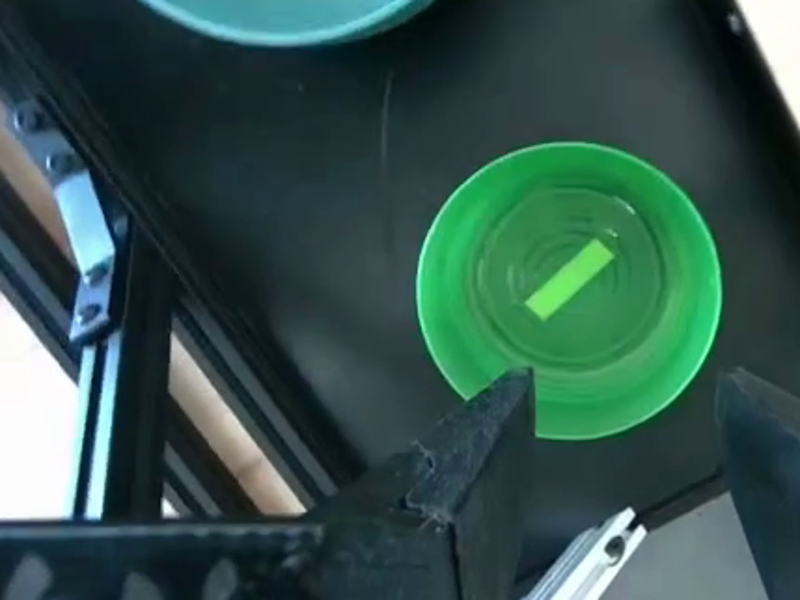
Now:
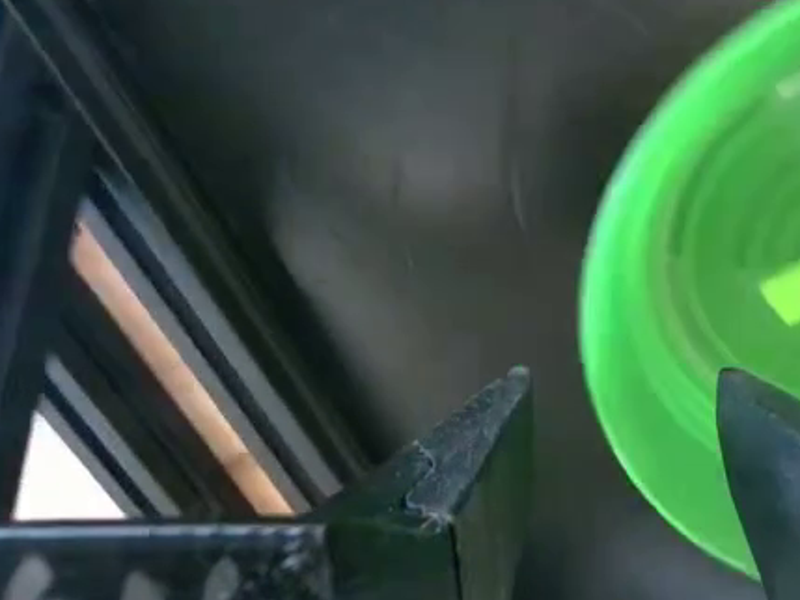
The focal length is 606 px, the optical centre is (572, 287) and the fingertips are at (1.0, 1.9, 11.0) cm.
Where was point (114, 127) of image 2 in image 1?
[186, 273]
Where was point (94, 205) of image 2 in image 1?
[177, 318]
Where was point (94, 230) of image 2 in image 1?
[178, 335]
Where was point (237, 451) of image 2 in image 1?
[252, 461]
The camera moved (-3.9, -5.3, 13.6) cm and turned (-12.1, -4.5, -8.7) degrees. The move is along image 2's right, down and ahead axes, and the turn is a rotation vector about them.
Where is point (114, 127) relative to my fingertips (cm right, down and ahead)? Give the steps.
Match in image 1: (186, 273)
Lens distortion: small
Corrected for the turn = (186, 273) rotated by (12.1, 4.5, 8.7) degrees = (253, 91)
Disparity in x = 253 - 114 = 139 px
Pixels from centre = 253 - 572 = -319 px
Depth = (focal length * move right - pixels from centre * move ahead) / disparity = (606 * (-3.9) - (-319) * 13.6) / 139 = (-2363.4 - (-4338.4)) / 139 = 1975 / 139 = 14.2 cm
Right of the camera ≈ -10.9 cm
Down from the camera ≈ -3.8 cm
Offset = (right, down, depth) - fingertips = (-10.9, -3.8, 14.2) - (1.0, 1.9, 11.0) = (-11.9, -5.7, 3.2) cm
Between the fingers? no
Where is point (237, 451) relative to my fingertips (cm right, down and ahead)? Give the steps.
Match in image 1: (252, 461)
Lens distortion: small
Corrected for the turn = (252, 461) rotated by (12.1, 4.5, 8.7) degrees = (307, 282)
Disparity in y = 282 - 451 = -169 px
Pixels from centre = 282 - 287 = -5 px
Depth = (focal length * move down - pixels from centre * move ahead) / disparity = (606 * (-5.3) - (-5) * 13.6) / (-169) = (-3211.8 - (-68)) / (-169) = -3143.8 / (-169) = 18.6 cm
Right of the camera = (x - centre x) * depth / focal length = (237 - 572) * 18.6 / 606 = -10.3 cm
Down from the camera = (y - centre y) * depth / focal length = (451 - 287) * 18.6 / 606 = 5.0 cm
Offset = (right, down, depth) - fingertips = (-10.3, 5.0, 18.6) - (1.0, 1.9, 11.0) = (-11.3, 3.1, 7.6) cm
Between the fingers? no
